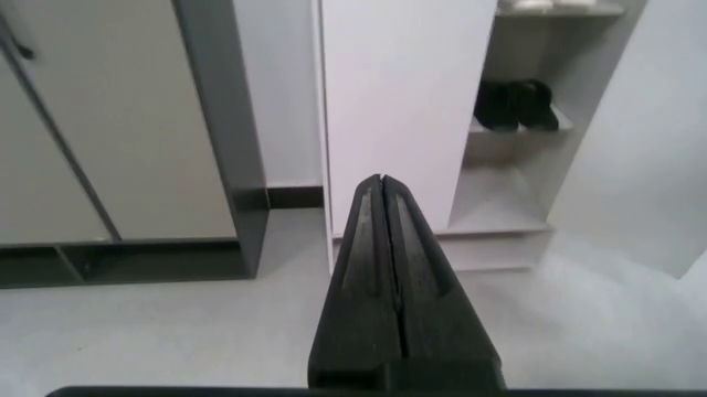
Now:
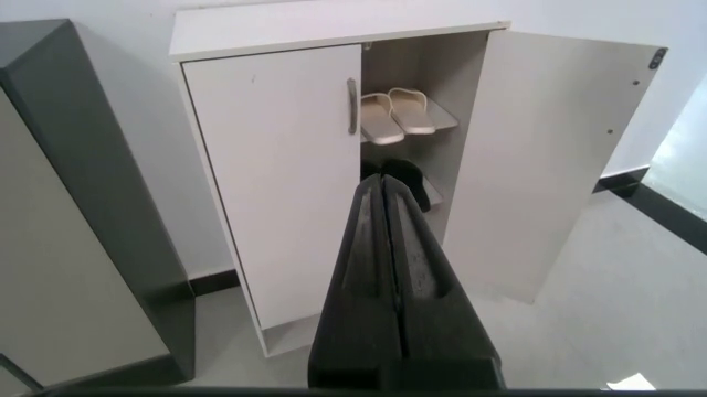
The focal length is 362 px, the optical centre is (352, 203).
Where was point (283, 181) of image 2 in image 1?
[403, 24]
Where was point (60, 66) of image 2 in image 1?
out of view
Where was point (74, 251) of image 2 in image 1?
[168, 73]
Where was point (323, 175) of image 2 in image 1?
[452, 28]
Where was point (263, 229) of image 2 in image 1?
[366, 92]
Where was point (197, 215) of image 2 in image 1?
[290, 110]
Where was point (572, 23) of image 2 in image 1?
out of view
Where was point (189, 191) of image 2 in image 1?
[288, 78]
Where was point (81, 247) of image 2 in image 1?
[175, 69]
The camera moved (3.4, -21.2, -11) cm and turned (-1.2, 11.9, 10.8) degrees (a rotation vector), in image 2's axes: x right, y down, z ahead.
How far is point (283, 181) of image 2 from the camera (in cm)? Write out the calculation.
Same point in image 1: (403, 24)
Lens distortion: small
Corrected for the turn = (403, 24) rotated by (1.2, -11.9, -10.8) degrees = (292, 15)
Disparity in y = 15 - 181 = -166 px
Pixels from centre = 15 - 203 = -188 px
Depth = (focal length * move down - pixels from centre * move ahead) / disparity = (362 * (-21.2) - (-188) * (-11)) / (-166) = (-7674.4 - 2068) / (-166) = -9742.4 / (-166) = 58.7 cm
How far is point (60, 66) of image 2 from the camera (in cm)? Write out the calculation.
Same point in image 1: out of view, so can't triangulate
Depth by eye: about 51.4 cm
